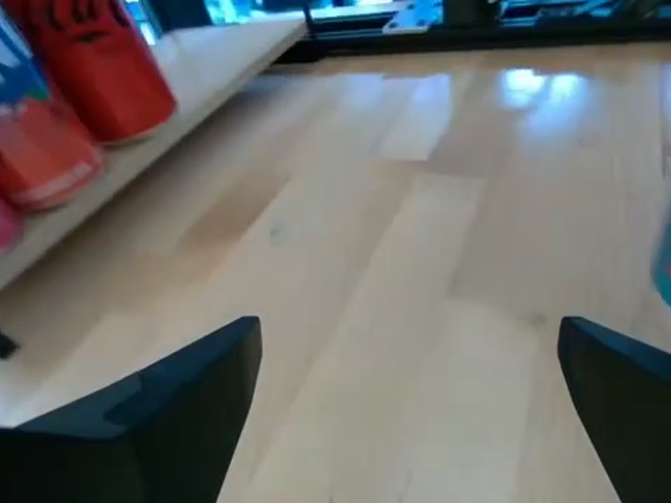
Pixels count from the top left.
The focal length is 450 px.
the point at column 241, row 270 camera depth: 27.3 cm
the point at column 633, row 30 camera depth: 36.0 cm
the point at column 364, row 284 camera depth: 23.9 cm
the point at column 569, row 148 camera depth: 28.0 cm
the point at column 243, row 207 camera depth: 32.3 cm
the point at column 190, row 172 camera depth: 38.1 cm
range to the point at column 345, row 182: 31.4 cm
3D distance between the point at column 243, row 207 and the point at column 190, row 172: 8.6 cm
